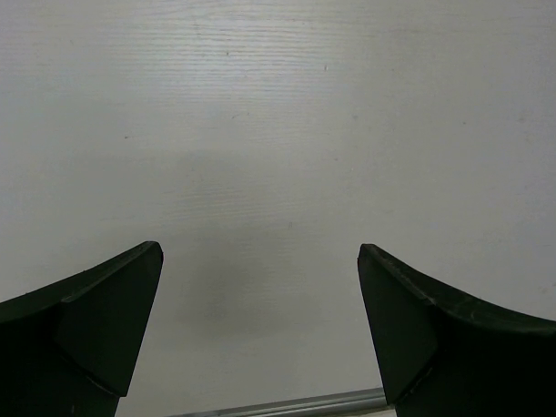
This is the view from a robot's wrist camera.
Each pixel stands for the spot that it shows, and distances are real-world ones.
Input: What is the distance between the point at (94, 72) and the point at (306, 124), measured point to point?
Output: 0.192 m
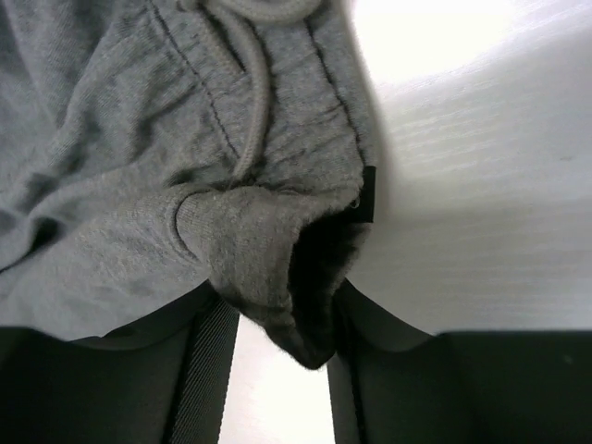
Input: What is the distance between the point at (215, 189) and the point at (117, 191), measured point to point?
Output: 0.053 m
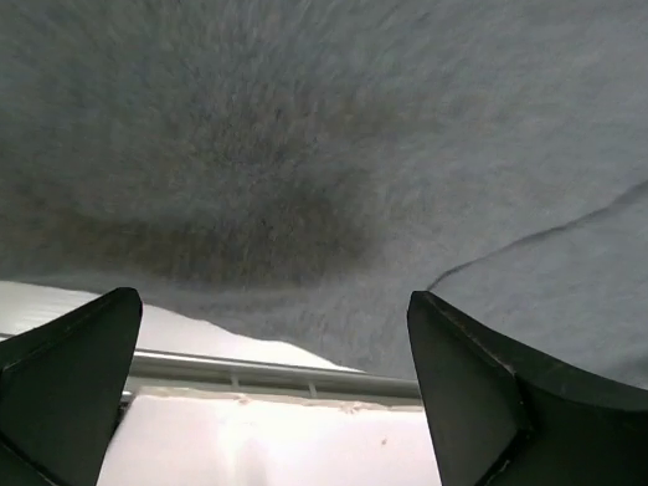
Input: What is the distance between the point at (284, 328) and the point at (412, 106), measured point to point?
Output: 0.126 m
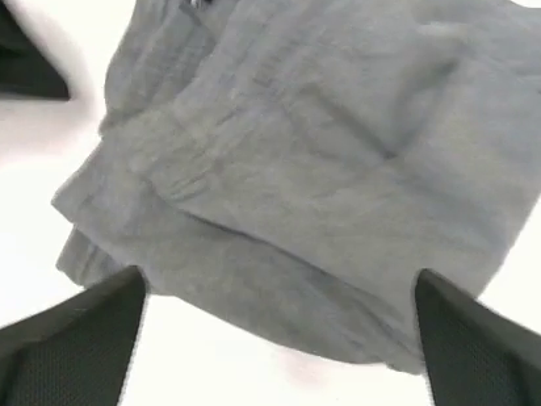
Input: What is the distance between the point at (152, 78) and the point at (158, 9), measured point to point?
Output: 0.044 m
